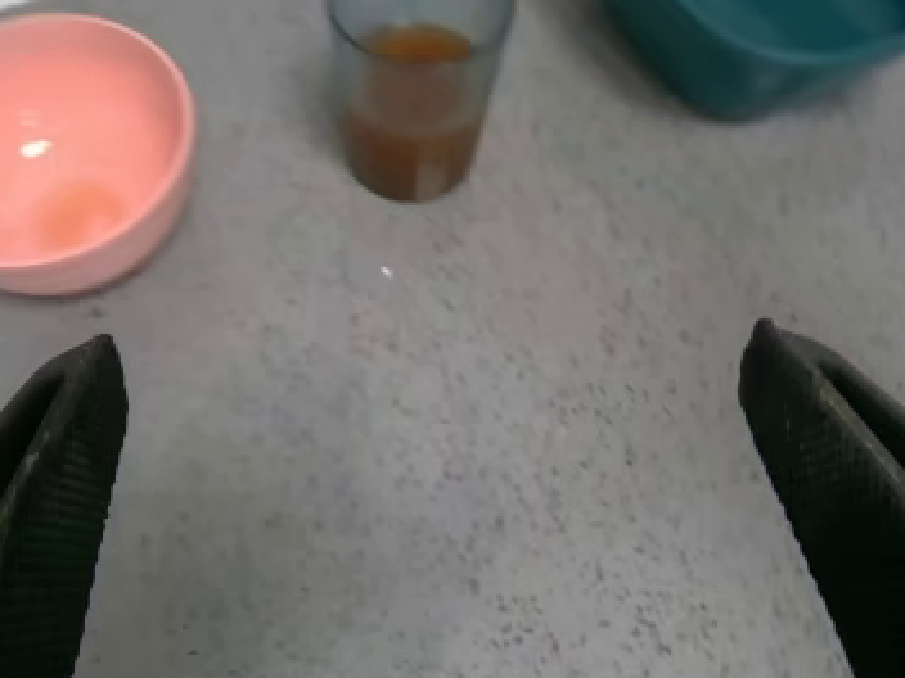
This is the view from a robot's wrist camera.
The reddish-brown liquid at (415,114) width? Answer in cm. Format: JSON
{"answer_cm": 6.5}
